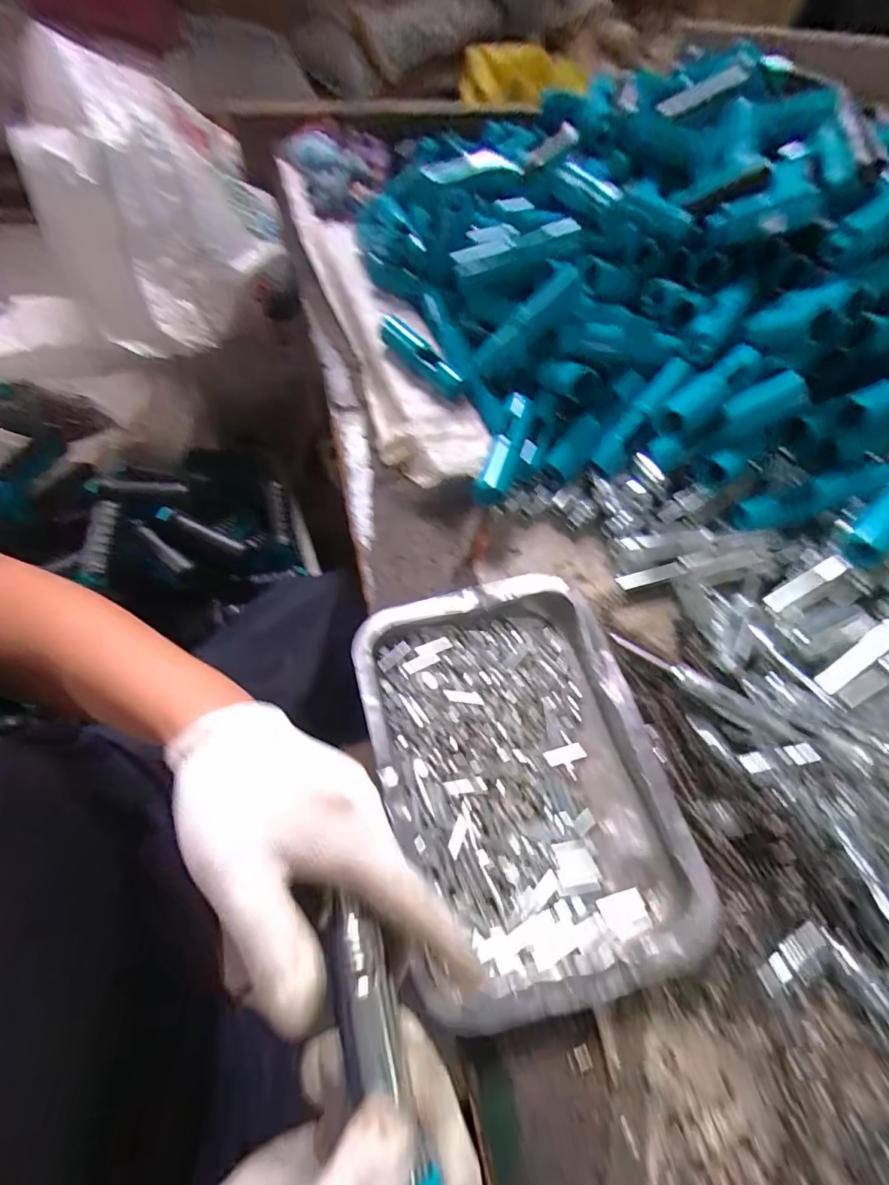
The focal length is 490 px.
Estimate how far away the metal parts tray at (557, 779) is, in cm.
33.1
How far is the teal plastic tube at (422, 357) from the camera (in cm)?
52.6
